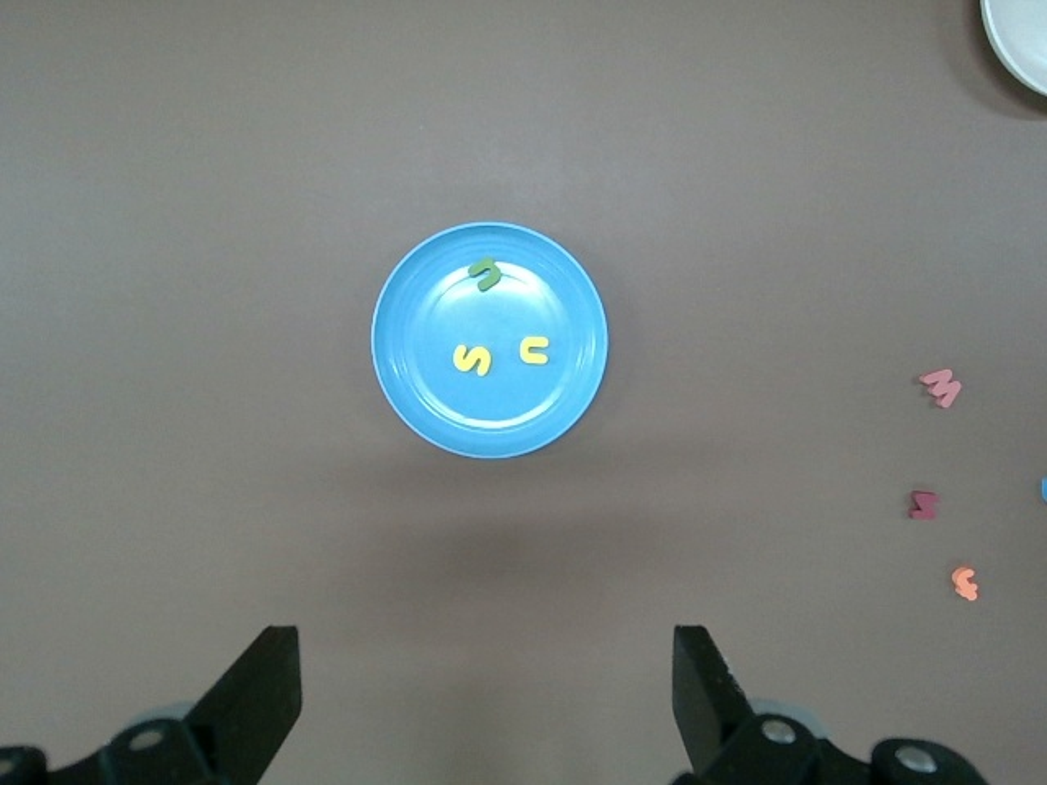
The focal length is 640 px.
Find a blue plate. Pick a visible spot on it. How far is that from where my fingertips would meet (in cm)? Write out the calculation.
Where the fingertips would meet: pixel (488, 639), depth ≈ 16.4 cm
Blue plate: pixel (488, 327), depth ≈ 54.7 cm
Forward = object depth - fingertip depth = 54.7 - 16.4 = 38.3 cm
Right of the fingertips ≈ -2.4 cm
Down from the fingertips ≈ -12.4 cm
Distance = √(forward² + right² + down²) = √(38.3² + (-2.4)² + (-12.4)²) = 40.3 cm
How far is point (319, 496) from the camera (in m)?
0.57
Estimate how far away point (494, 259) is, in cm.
53.7
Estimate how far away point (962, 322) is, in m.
0.56
